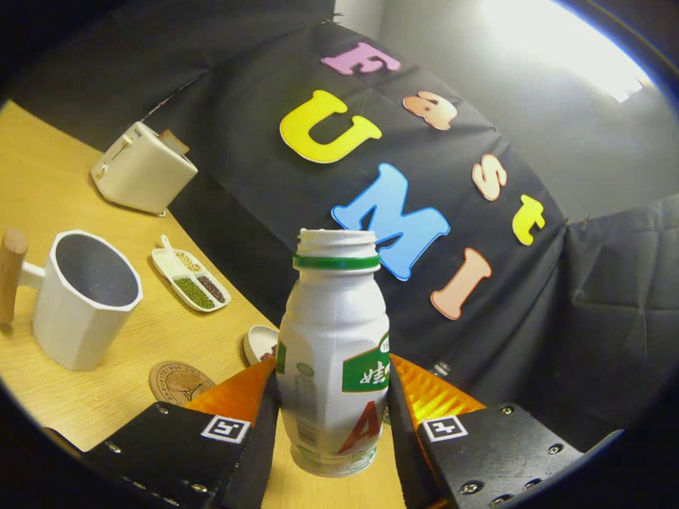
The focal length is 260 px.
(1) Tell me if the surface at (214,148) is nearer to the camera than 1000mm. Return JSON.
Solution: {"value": true}
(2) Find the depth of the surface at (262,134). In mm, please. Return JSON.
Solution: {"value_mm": 755}
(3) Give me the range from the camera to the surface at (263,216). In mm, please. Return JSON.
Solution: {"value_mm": 743}
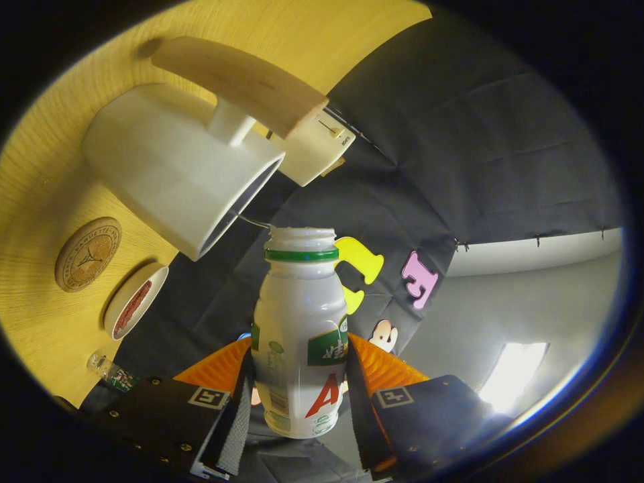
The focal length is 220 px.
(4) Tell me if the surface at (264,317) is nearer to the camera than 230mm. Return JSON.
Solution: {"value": true}
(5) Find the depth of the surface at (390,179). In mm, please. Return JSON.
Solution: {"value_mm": 1098}
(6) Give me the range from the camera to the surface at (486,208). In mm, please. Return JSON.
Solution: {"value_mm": 1072}
